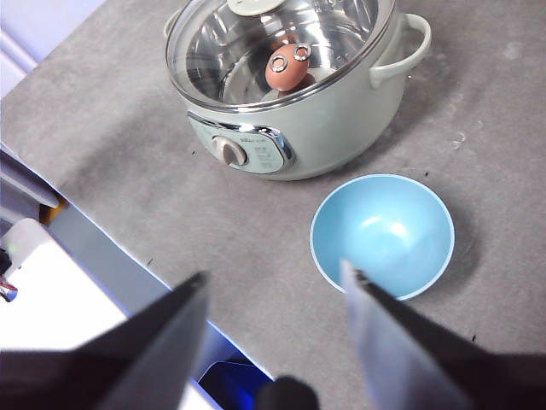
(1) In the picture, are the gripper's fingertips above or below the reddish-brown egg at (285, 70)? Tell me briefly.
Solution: The gripper's fingertips appear below the reddish-brown egg at (285, 70) in the picture.
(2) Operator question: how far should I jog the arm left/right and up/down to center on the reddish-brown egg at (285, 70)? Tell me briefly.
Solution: Go 1 cm right and 6 cm up.
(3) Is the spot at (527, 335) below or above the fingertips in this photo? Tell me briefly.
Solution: In the photo, the spot at (527, 335) is below the fingertips.
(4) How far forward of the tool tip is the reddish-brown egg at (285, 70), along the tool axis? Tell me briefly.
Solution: 33 cm from the fingertips.
